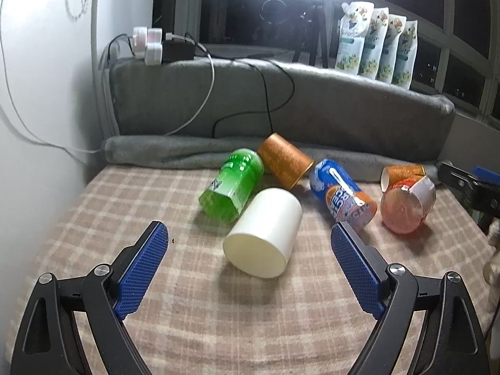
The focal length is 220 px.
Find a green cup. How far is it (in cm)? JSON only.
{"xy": [233, 189], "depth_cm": 30.2}
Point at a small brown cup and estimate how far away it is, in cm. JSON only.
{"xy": [401, 173], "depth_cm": 36.8}
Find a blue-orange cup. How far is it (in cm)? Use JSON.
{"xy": [341, 196], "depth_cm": 30.5}
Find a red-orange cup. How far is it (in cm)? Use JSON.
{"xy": [407, 206], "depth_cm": 27.7}
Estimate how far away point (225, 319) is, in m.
0.19
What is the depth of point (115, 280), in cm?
6.3
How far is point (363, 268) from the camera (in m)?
0.07
